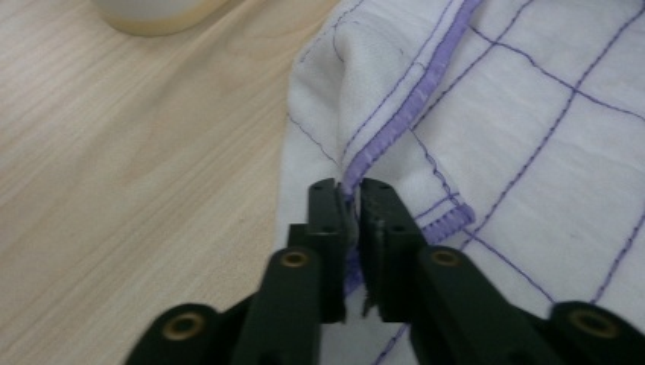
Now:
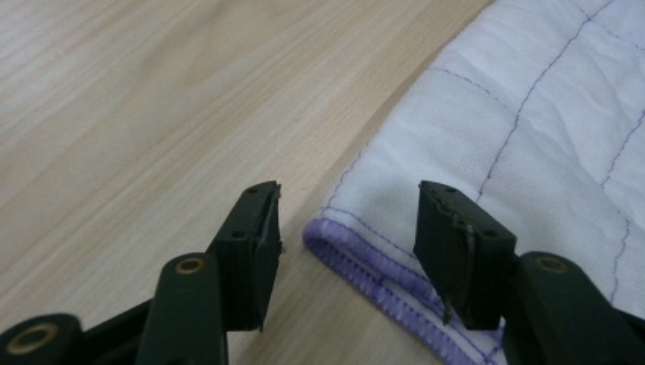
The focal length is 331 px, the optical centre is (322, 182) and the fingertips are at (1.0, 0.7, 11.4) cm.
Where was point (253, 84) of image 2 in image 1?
[197, 178]
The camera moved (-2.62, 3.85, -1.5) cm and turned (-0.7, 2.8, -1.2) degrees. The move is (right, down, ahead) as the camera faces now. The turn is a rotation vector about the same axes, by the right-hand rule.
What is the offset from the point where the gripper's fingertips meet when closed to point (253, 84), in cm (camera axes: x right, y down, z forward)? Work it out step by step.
Same point in image 1: (197, 178)
Lens distortion: small
Without the rotation = (197, 178) rotated by (0.7, -2.8, 1.2) degrees = (178, 171)
Disparity in y = 171 - 84 = 87 px
Pixels from centre = 171 - 182 = -11 px
Depth = (focal length · move down - pixels from centre · move ahead) / disparity = (331 · 3.85 - (-11) · (-1.5)) / 87 = (1274.35 - 16.5) / 87 = 1257.85 / 87 = 14.5 cm
Right of the camera = (x - centre x) · depth / focal length = (253 - 322) · 14.5 / 331 = -3.0 cm
Down from the camera = (y - centre y) · depth / focal length = (84 - 182) · 14.5 / 331 = -4.3 cm
Offset = (right, down, depth) - fingertips = (-3.0, -4.3, 14.5) - (1.0, 0.7, 11.4) = (-4.0, -5.0, 3.1) cm
Between the fingers? no
